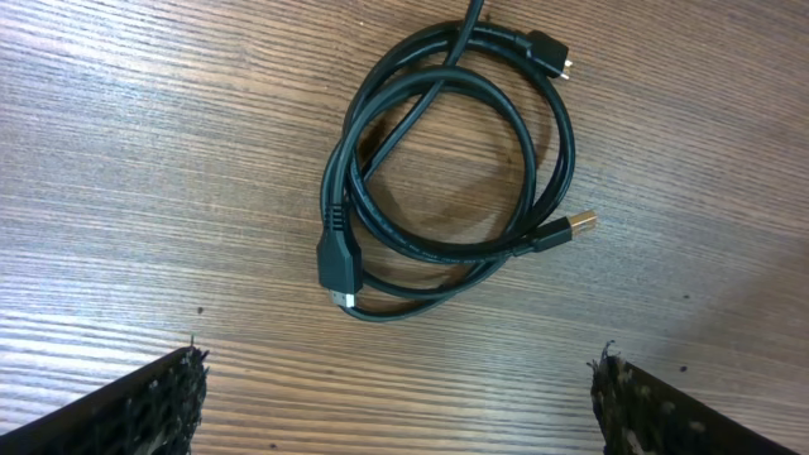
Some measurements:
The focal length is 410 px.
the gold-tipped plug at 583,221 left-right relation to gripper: right
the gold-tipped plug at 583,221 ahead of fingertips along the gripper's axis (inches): 4.0
